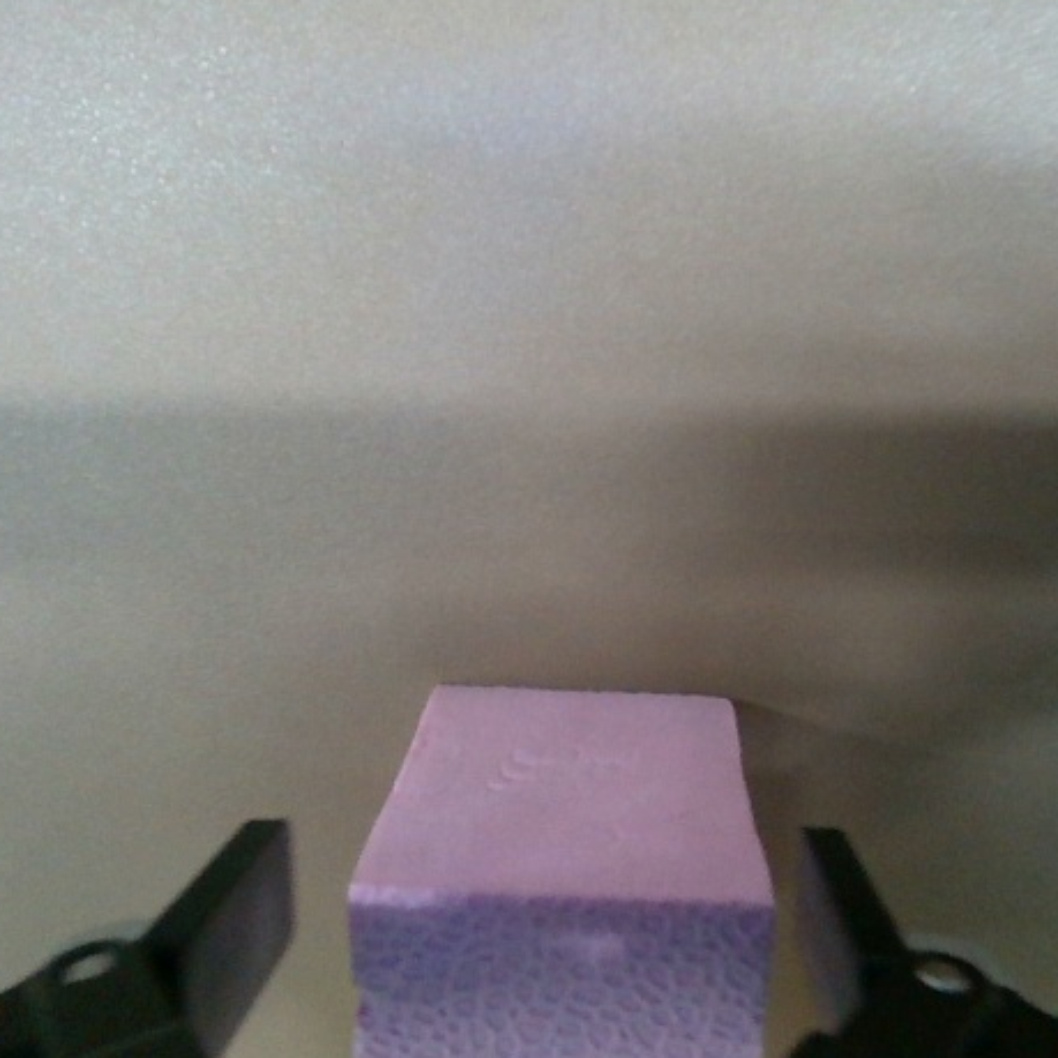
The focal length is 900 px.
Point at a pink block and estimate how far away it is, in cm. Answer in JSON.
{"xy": [556, 865], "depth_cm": 12.5}
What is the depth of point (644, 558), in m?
0.17
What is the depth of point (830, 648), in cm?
17.4
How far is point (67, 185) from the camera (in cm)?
15.4
